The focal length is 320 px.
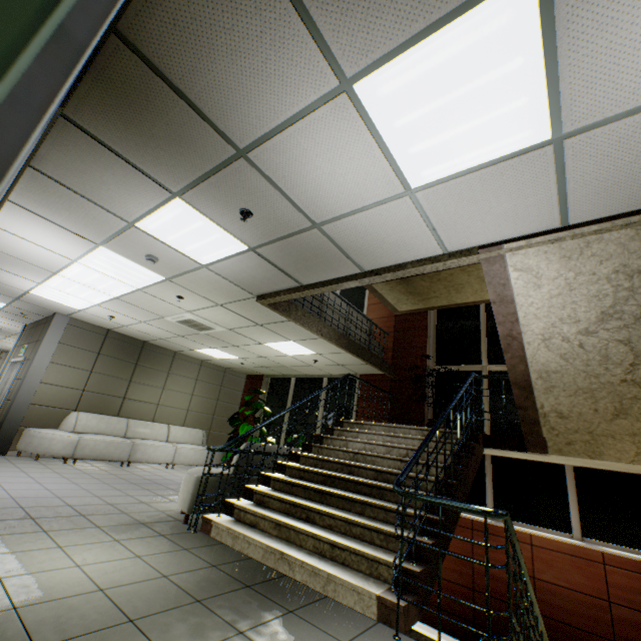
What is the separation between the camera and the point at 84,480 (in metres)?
5.81

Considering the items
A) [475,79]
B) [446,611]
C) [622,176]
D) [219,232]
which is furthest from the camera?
[446,611]

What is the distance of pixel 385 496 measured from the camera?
398 cm

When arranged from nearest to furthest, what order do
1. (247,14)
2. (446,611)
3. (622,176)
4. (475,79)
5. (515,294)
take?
1. (247,14)
2. (475,79)
3. (622,176)
4. (515,294)
5. (446,611)

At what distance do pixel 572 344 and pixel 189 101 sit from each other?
4.11 meters

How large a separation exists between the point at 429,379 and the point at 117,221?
7.20 metres

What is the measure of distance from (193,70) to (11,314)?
10.5 metres

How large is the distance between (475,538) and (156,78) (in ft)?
27.5

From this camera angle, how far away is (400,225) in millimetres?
3104

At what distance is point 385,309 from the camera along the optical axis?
9688 mm

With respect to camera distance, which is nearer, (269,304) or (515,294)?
(515,294)

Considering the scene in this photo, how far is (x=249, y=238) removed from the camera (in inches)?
145

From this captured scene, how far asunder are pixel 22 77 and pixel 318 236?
3.30 metres

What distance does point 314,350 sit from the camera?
767 centimetres

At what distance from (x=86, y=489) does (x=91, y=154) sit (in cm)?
513

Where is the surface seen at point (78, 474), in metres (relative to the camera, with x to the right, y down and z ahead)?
(-4.71, 2.99, 6.24)

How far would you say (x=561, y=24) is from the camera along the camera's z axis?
5.14 feet

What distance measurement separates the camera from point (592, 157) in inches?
85.6

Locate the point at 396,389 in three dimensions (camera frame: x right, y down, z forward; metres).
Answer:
(2.01, 1.83, 8.53)

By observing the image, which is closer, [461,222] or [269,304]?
[461,222]

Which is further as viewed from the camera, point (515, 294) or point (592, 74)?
point (515, 294)

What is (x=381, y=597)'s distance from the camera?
8.42ft

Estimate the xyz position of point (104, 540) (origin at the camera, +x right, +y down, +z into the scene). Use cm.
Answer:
(-220, 224, 327)
